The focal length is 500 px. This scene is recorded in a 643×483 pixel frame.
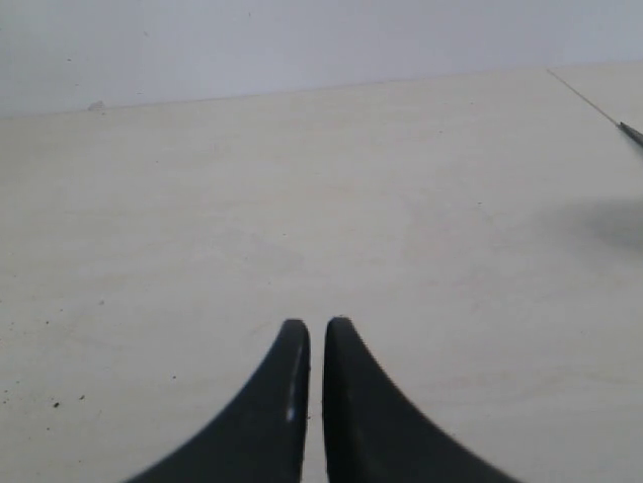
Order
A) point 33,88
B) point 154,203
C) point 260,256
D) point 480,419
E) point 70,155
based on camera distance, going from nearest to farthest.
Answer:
point 480,419 < point 260,256 < point 154,203 < point 70,155 < point 33,88

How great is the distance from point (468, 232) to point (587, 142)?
20.7 cm

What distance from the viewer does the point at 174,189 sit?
1.628 feet

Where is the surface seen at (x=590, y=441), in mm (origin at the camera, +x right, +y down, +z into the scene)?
(144, 107, 275)

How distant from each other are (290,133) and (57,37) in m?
0.305

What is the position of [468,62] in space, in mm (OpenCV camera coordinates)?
(198, -241, 666)

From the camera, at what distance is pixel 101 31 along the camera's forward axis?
595 millimetres

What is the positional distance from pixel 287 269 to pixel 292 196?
102 millimetres

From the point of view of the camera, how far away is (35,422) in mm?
305

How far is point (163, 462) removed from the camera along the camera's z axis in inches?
2.46

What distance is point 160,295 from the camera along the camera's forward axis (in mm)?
382

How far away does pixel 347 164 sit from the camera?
515 mm

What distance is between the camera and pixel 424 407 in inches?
11.66

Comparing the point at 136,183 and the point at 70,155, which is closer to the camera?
the point at 136,183

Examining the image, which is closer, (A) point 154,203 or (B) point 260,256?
(B) point 260,256

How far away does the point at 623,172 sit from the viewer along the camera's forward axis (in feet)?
1.543

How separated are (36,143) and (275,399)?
2.062 feet

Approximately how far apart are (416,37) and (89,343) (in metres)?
0.523

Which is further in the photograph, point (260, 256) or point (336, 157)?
point (336, 157)

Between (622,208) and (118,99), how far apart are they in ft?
1.934

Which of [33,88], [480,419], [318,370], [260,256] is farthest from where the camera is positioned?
[33,88]

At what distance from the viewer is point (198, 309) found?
1.208 ft

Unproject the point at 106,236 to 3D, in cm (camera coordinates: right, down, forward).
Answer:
(-19.0, -0.5, 44.4)
